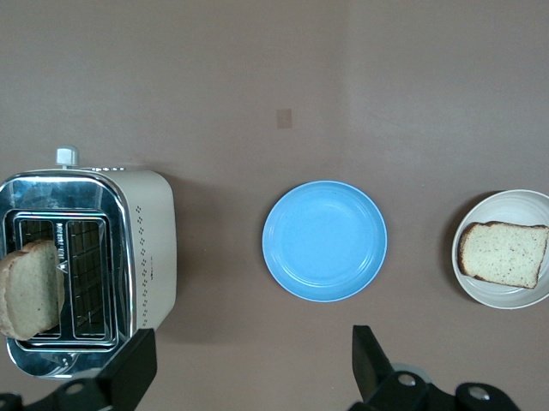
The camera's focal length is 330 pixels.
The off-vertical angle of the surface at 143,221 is 2°.
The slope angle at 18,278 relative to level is 82°.
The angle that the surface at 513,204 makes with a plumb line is 80°.
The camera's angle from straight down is 7°.
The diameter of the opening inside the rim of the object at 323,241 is 186 mm.
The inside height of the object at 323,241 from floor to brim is 14 mm.
